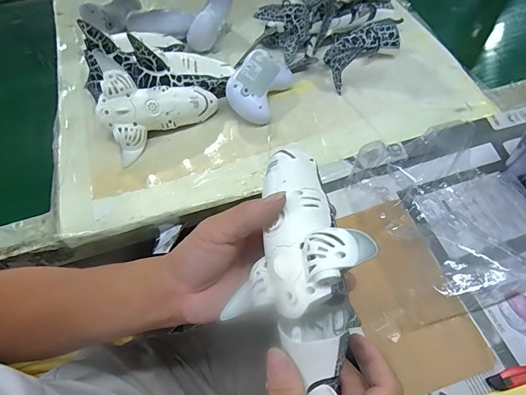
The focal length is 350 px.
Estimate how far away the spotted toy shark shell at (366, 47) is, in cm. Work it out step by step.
Edge pixels: (332, 76), (400, 22)
Physical size ≈ 13.3 cm
Size in the image = √((400 - 332)² + (76 - 22)²) = 87 px
Distance = focal length × physical size / size in the image = 350 × 13.3 / 87 = 53.5 cm
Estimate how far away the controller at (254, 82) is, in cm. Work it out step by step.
Edge pixels: (276, 55), (239, 117)
Physical size ≈ 10.3 cm
Size in the image = √((276 - 239)² + (117 - 55)²) = 72 px
Distance = focal length × physical size / size in the image = 350 × 10.3 / 72 = 50.1 cm
